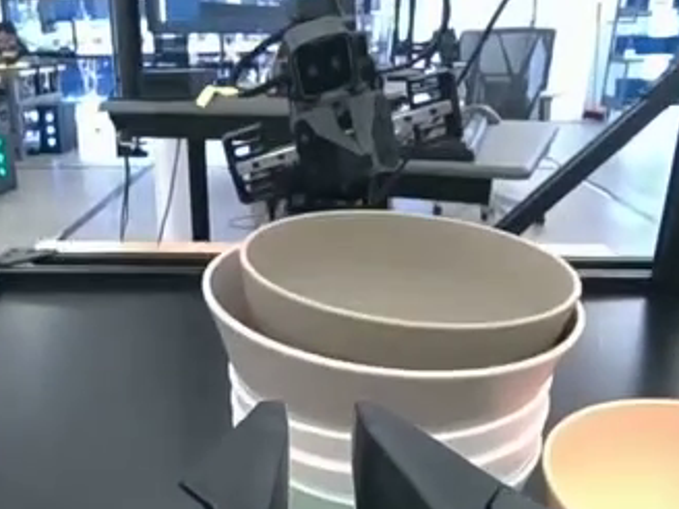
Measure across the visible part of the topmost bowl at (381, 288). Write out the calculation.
Real span ≈ 13.5 cm
Opposite edges: (242, 271), (571, 311)
Span in pixels = √((571 - 242)² + (311 - 271)²) = 331 px
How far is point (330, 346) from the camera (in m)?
0.267
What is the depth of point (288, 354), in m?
0.258
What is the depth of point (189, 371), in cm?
54.4
